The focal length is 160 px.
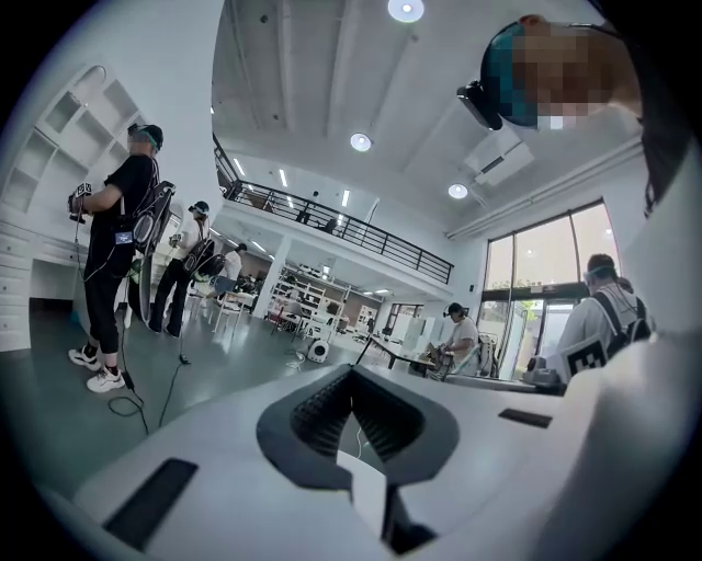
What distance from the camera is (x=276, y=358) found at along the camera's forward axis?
7.735 feet

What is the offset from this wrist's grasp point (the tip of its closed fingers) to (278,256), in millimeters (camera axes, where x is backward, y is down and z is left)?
(-4187, -762, 2005)

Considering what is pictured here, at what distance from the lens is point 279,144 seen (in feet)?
15.975

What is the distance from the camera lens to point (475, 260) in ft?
14.880

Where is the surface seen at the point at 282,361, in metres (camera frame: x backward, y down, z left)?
(-2.354, 1.234, 1.075)

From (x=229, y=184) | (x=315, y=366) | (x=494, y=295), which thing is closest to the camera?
(x=315, y=366)

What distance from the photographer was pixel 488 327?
3629 millimetres

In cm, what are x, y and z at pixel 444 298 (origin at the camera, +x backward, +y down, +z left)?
(-505.2, 52.7, -310.7)

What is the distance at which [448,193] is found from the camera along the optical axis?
481.7 cm

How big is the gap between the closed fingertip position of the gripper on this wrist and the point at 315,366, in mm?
2894

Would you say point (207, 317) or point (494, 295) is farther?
point (494, 295)

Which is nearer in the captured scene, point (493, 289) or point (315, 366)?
point (315, 366)

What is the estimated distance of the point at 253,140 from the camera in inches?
187.88

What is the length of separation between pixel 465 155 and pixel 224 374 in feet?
22.327

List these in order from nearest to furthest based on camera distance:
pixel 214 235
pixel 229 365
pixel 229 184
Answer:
1. pixel 229 365
2. pixel 229 184
3. pixel 214 235

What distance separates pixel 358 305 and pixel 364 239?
8.559 feet

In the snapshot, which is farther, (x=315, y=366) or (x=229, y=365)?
(x=315, y=366)

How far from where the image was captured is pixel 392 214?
228.16 inches

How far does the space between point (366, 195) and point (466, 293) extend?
5.068m

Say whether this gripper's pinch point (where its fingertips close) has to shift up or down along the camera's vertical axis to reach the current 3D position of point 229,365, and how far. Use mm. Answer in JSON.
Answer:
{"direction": "down", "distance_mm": 954}

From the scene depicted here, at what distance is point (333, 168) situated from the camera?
5.205 meters

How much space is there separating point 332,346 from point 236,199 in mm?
5862

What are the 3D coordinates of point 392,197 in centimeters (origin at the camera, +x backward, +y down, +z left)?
(-541.5, -302.6, -146.0)

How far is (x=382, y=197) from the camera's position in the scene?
5.442 meters

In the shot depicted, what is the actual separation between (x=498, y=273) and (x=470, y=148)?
3.600 m

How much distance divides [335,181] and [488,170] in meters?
4.960

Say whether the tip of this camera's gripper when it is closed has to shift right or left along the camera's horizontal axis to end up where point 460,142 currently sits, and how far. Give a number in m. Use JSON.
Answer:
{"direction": "right", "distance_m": 2.950}
